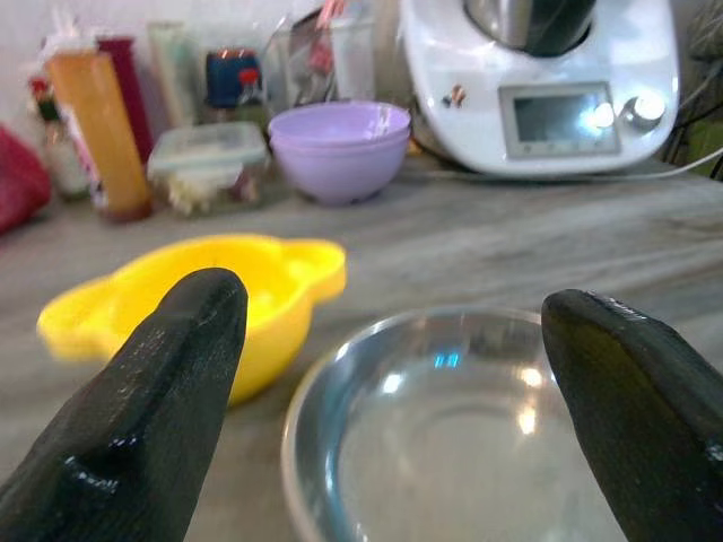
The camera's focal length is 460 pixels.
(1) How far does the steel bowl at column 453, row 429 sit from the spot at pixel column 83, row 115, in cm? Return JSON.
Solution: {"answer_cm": 40.5}
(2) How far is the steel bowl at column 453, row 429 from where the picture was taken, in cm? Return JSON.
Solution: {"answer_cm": 20.6}
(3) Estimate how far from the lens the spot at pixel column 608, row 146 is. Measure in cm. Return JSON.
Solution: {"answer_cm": 47.1}
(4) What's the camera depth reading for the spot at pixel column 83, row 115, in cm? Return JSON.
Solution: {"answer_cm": 40.1}
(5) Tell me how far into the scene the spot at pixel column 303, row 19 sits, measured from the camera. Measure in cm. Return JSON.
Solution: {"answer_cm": 58.4}
